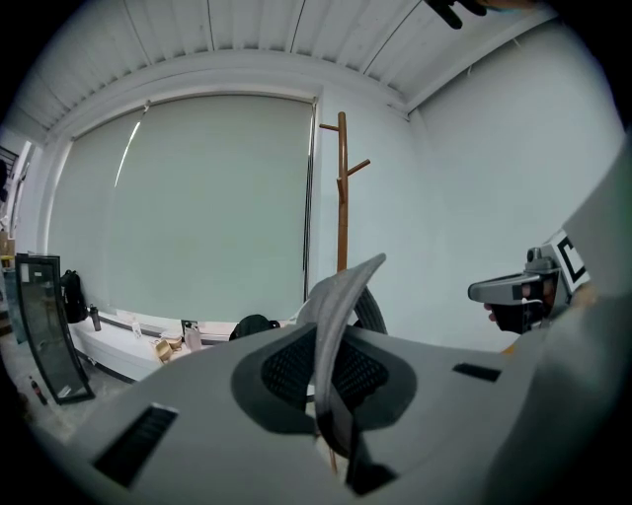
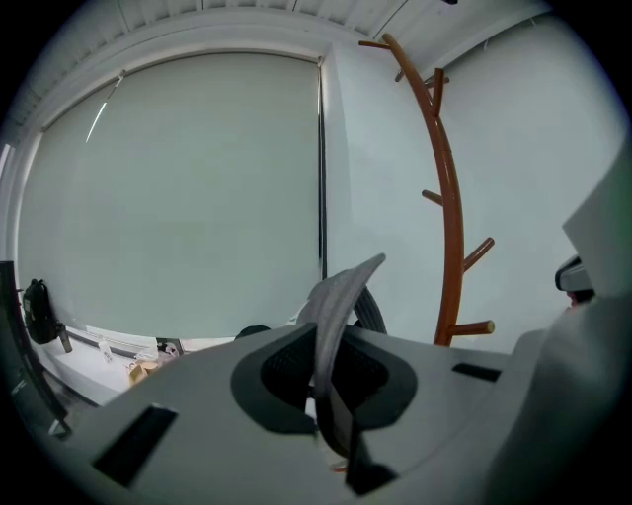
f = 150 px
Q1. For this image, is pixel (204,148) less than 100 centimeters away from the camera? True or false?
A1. True

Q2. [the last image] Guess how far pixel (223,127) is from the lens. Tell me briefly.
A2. Approximately 53.5 centimeters.

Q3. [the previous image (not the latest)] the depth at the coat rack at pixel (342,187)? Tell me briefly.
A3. Depth: 41.3 centimeters.

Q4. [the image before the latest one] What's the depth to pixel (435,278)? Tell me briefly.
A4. The depth is 105.1 centimeters.

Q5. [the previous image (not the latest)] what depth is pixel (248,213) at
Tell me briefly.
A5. Depth: 92.1 centimeters.

